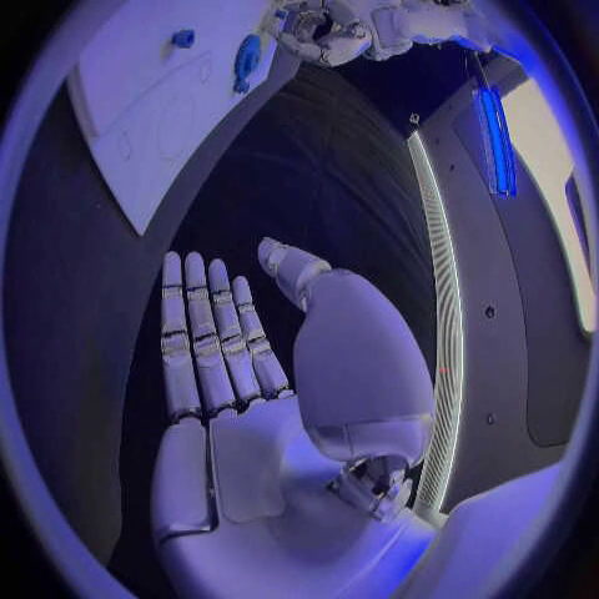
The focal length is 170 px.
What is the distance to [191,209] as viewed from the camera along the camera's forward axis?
9.37 inches

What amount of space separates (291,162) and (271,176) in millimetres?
68

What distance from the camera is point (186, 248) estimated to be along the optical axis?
22.8 centimetres

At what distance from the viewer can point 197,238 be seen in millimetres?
238

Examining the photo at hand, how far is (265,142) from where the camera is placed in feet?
1.05

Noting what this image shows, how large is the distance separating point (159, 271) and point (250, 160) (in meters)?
0.25

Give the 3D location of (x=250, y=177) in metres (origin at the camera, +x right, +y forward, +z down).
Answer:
(-0.089, 0.292, -0.193)

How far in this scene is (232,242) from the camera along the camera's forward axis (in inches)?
10.32

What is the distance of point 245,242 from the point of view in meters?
0.27

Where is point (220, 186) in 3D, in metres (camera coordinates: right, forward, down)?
(-0.138, 0.265, -0.167)

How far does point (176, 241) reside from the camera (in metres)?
0.22

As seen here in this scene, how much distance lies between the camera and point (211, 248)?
0.25 metres

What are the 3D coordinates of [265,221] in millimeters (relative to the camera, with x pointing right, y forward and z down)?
(-55, 292, -115)

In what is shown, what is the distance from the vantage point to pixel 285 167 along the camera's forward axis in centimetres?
33.0

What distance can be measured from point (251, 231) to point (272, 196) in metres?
0.08

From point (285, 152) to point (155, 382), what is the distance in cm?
44.4
